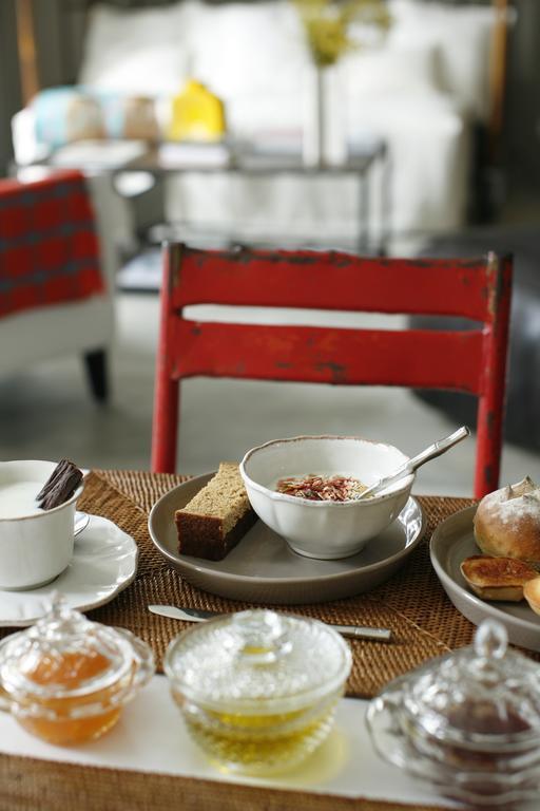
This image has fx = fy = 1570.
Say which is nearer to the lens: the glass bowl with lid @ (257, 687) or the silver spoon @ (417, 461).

The glass bowl with lid.

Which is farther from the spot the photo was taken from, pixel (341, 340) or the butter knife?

Pixel (341, 340).

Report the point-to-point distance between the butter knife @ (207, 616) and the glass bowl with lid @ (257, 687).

0.20m.

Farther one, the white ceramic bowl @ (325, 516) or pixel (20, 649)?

The white ceramic bowl @ (325, 516).

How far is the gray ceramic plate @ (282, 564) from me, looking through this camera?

1.39m.

